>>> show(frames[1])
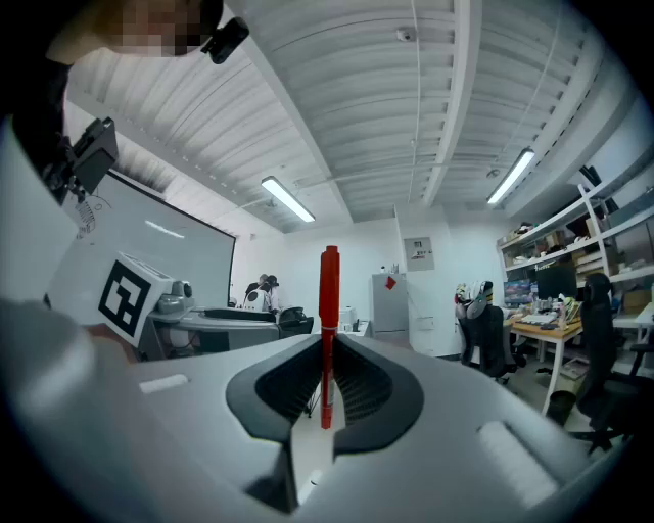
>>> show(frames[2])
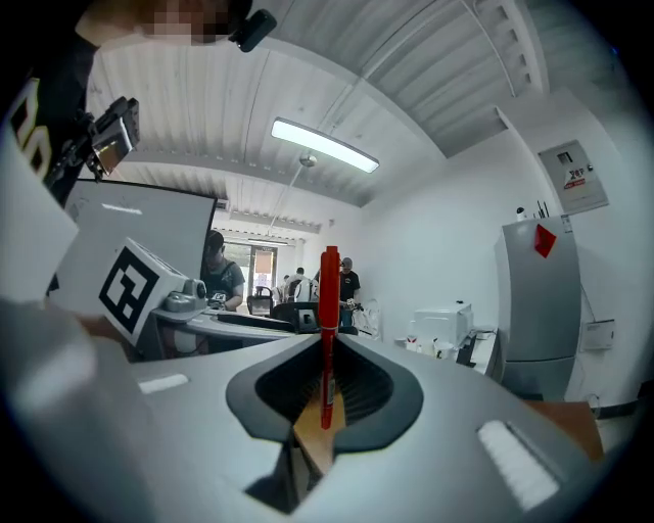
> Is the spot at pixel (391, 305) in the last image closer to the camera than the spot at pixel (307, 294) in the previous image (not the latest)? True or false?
true
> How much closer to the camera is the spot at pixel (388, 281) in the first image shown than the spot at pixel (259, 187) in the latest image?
44 centimeters
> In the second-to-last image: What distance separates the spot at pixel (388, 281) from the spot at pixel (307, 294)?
172 centimeters
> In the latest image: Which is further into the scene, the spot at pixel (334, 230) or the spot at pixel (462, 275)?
the spot at pixel (334, 230)
